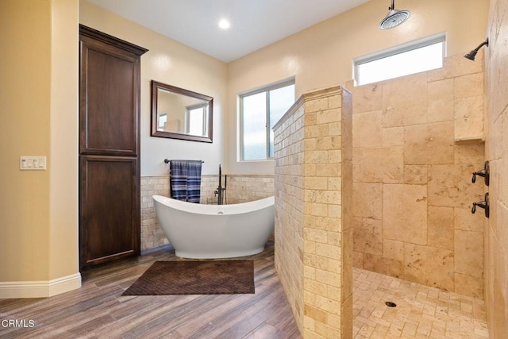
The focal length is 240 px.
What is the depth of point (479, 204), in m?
1.487
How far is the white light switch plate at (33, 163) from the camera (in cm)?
202.5
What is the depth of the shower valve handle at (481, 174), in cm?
151.9
